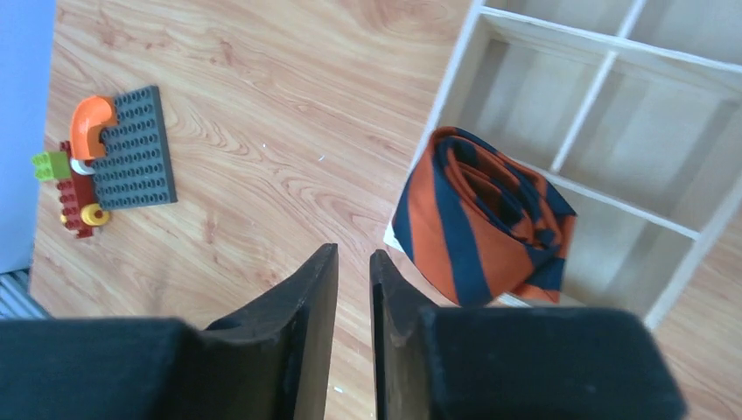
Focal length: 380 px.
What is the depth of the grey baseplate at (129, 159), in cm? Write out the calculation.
True span ≈ 12.6 cm
Endpoints: (119, 95), (137, 206)
Span in the image = sqrt((137 - 119)^2 + (206 - 95)^2) = 112 px
Depth = focal length * true span / span in the image = 380 * 12.6 / 112 = 42.8 cm
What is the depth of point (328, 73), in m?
0.318
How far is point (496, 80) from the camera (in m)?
0.262
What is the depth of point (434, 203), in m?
0.202
